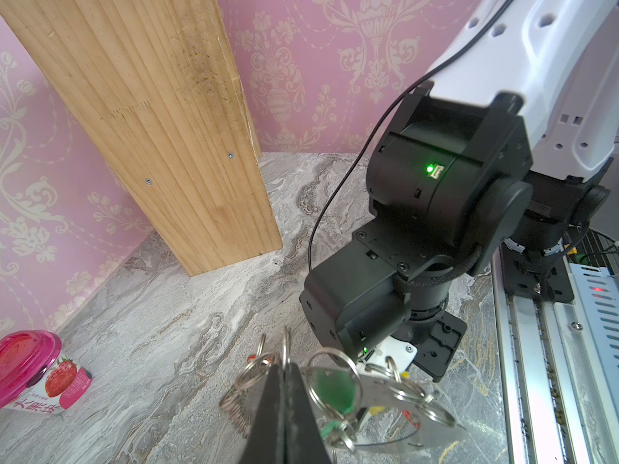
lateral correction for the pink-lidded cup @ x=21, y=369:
left
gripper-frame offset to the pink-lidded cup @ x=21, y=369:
334 mm to the left, 214 mm down, 164 mm forward
